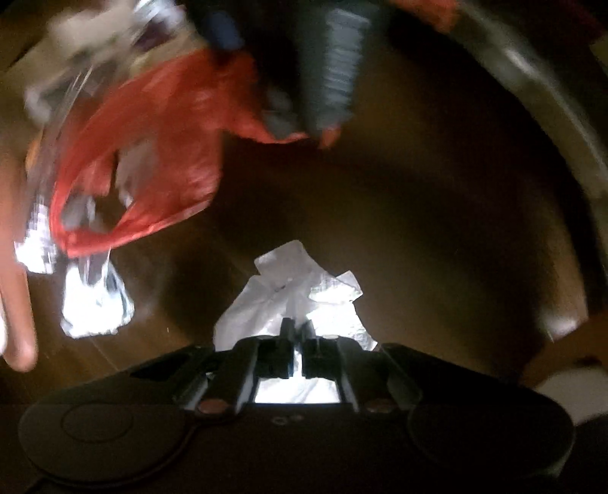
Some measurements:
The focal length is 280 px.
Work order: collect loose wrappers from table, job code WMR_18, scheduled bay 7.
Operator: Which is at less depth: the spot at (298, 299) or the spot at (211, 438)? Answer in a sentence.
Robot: The nearer one is the spot at (211, 438).
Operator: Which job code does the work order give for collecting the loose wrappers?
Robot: The job code given is WMR_18.
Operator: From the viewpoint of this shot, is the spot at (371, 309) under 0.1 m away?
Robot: Nope
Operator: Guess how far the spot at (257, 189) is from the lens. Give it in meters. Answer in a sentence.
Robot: That's 0.196 m.
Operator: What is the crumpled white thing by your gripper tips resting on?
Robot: A dark brown surface
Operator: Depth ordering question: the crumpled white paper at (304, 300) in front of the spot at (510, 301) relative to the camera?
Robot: Yep
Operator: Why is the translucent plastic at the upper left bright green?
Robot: It isn't green; it's red.
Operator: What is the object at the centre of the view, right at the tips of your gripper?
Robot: It is a crumpled piece of thin white material, like paper or a plastic wrapper.
